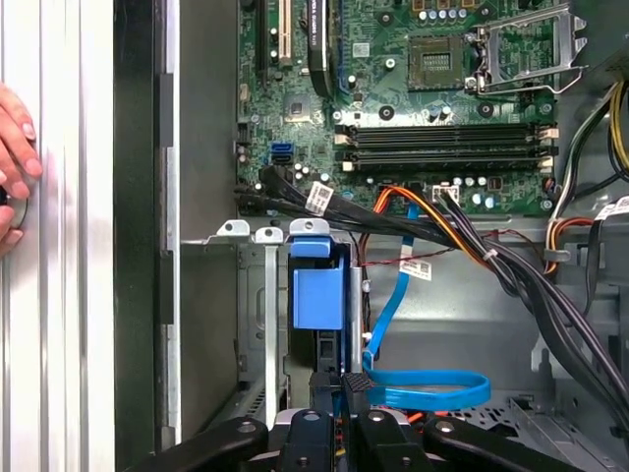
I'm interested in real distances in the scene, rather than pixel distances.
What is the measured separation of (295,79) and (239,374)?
9.78 inches

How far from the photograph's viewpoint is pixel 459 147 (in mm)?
293

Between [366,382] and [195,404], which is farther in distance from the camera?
[195,404]

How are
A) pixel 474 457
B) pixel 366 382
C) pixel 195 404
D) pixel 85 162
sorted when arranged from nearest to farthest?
pixel 474 457
pixel 366 382
pixel 195 404
pixel 85 162

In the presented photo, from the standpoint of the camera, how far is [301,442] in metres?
0.098

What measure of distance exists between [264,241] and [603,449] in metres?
0.248

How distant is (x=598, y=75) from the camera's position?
0.876 feet

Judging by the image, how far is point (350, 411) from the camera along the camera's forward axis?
12.6 cm

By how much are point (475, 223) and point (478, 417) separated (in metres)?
0.146

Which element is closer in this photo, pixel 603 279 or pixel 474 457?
pixel 474 457

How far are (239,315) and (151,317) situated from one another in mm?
172

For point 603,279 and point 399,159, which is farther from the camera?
point 399,159

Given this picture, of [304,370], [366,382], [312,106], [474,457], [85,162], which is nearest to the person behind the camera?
[474,457]

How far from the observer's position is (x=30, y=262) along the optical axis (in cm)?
36.7

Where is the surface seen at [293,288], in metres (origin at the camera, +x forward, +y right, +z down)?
(0.173, -0.008, 0.021)

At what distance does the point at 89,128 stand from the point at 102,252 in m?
0.116

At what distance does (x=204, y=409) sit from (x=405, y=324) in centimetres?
17.0

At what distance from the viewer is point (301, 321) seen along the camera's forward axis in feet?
0.562

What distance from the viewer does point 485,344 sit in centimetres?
31.5

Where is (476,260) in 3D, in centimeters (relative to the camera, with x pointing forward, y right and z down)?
(25.0, 10.6, 1.3)

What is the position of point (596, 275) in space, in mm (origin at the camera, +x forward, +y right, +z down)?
(226, 166, 21)

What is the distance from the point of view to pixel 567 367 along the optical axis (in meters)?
0.193

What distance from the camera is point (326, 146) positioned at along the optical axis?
1.026 feet
